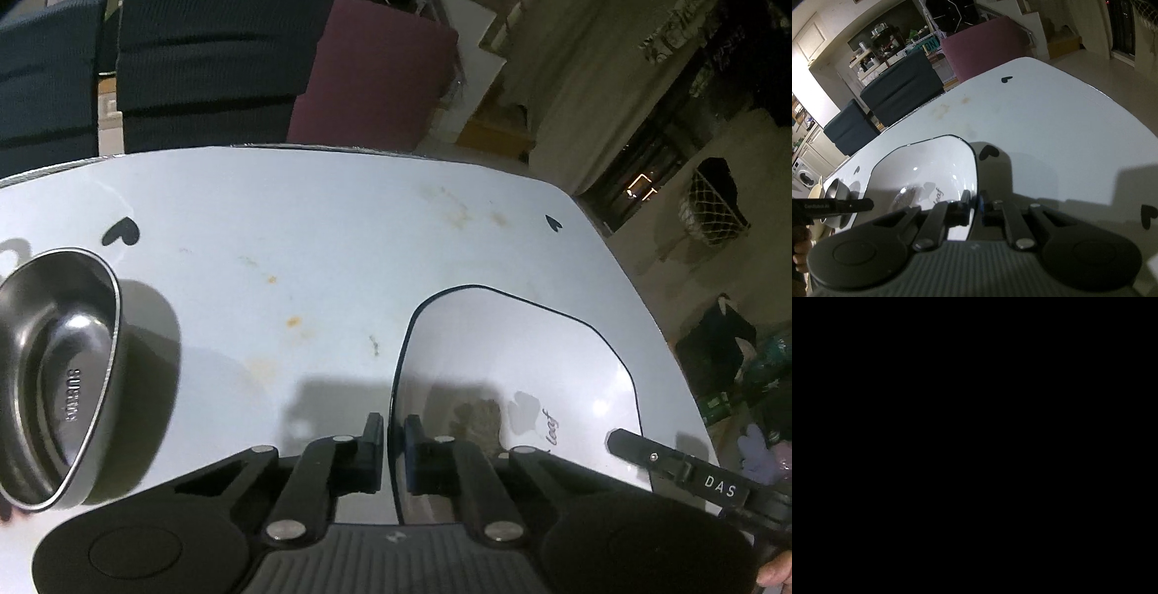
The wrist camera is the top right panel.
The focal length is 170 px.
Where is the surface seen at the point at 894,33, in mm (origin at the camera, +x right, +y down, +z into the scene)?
(-930, -1391, 1390)

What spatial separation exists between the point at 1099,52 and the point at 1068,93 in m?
2.346

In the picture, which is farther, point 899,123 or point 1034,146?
point 899,123

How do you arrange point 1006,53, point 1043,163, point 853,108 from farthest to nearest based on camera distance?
point 1006,53
point 853,108
point 1043,163

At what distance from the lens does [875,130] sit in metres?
0.807

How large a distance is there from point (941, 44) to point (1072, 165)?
5.558 ft

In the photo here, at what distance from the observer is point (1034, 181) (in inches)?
7.16

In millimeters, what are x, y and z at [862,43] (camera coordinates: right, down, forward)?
(-1259, -1241, 1254)

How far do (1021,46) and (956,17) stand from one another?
0.775 metres

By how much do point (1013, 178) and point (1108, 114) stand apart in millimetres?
175

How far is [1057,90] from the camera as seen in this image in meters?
0.259

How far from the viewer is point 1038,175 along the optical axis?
0.184m

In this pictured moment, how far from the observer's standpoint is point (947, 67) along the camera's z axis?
5.681ft

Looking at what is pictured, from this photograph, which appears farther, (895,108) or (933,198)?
(895,108)

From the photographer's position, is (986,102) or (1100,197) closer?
(1100,197)

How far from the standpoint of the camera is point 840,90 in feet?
5.112

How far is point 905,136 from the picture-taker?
0.356 meters

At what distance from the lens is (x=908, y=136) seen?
350 mm

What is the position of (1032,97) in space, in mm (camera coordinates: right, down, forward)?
(96, -100, 272)

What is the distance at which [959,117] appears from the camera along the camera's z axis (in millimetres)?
316

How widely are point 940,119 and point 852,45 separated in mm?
2233

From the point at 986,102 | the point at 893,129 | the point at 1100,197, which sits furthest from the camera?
the point at 893,129

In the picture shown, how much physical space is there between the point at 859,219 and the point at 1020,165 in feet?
0.783
